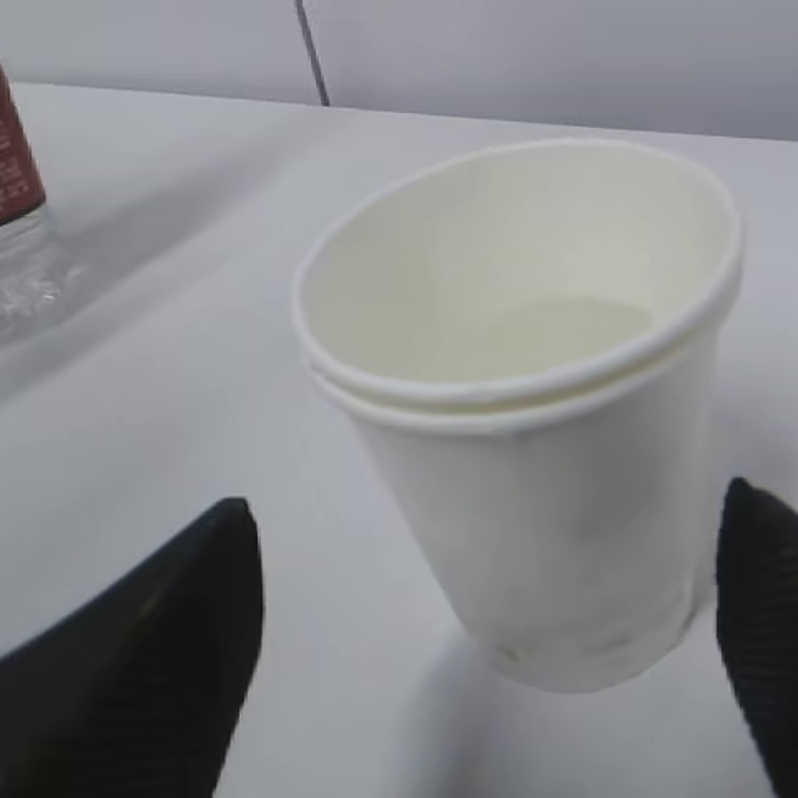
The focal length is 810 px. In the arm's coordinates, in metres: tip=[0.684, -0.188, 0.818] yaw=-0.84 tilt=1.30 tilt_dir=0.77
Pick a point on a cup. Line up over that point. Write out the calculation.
Cup: pixel (526, 418)
Going straight down, the gripper lands at: (532, 734)
Error right in the image ≈ 0.008 m
Error up in the image ≈ 0.012 m
Image right, in the arm's axes = (cos(yaw), sin(yaw)) = (cos(-0.84), sin(-0.84)) = (0.667, -0.745)
Image up, in the arm's axes = (-sin(yaw), cos(yaw)) = (0.745, 0.667)
Move = error right * image right + error up * image up = 0.008 * (0.667, -0.745) + 0.012 * (0.745, 0.667) = (0.014, 0.002) m
New position = tip + move = (0.684, -0.188) + (0.014, 0.002) = (0.698, -0.186) m
Distance to move = sqrt(0.014^2 + 0.002^2) = 0.014 m
Lined up to begin with (within 0.02 m)? 0.014 < 0.02, so yes
